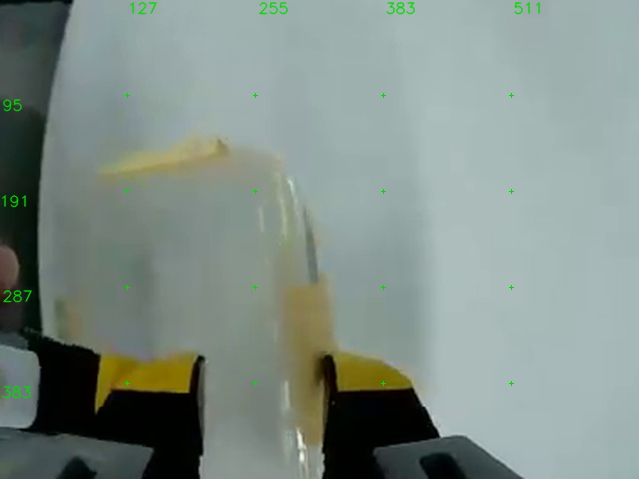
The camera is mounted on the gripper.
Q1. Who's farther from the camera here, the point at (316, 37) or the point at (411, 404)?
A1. the point at (316, 37)

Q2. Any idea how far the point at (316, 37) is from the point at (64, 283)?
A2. 250 millimeters

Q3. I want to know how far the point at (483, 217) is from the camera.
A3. 192 millimeters

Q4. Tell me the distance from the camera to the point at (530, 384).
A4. 184 millimeters

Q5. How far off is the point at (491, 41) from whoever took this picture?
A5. 196 millimeters

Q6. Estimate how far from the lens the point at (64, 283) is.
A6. 210 millimeters

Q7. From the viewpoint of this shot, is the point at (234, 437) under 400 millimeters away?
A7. yes

